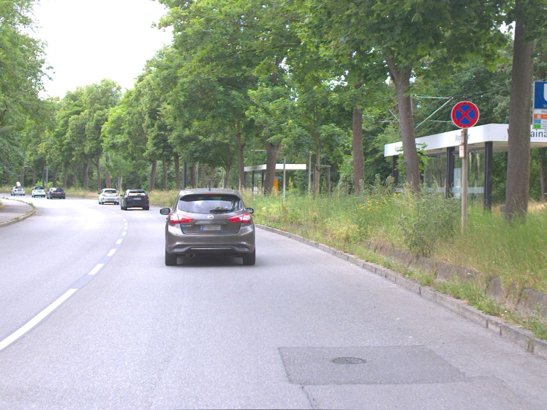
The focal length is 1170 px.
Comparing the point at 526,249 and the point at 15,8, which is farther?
the point at 15,8

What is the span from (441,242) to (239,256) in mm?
4394

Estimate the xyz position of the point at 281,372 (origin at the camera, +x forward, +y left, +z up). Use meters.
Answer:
(10.04, -0.07, -1.43)

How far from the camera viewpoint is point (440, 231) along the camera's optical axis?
19.2m

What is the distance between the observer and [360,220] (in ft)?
98.8

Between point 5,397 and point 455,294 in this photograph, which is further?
point 455,294

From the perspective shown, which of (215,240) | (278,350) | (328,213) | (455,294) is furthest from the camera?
(328,213)

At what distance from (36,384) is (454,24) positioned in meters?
9.35

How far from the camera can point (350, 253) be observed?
2537 centimetres

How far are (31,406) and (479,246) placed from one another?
9.41 m

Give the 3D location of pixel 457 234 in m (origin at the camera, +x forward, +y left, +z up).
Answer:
(18.83, -2.95, -0.48)

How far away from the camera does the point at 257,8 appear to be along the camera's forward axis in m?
33.8

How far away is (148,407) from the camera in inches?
330

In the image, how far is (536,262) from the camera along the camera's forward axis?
43.9 ft

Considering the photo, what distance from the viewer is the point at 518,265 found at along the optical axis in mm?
13864

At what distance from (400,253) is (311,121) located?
25.2 m

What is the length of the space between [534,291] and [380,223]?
37.8 ft

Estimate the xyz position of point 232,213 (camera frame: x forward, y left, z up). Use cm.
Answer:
(2190, 77, -16)

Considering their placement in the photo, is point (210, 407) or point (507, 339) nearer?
point (210, 407)

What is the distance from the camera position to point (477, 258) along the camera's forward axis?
54.3ft

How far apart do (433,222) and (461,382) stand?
1047 centimetres

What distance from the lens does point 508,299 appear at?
13835 mm

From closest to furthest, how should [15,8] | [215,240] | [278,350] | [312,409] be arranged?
1. [312,409]
2. [278,350]
3. [215,240]
4. [15,8]
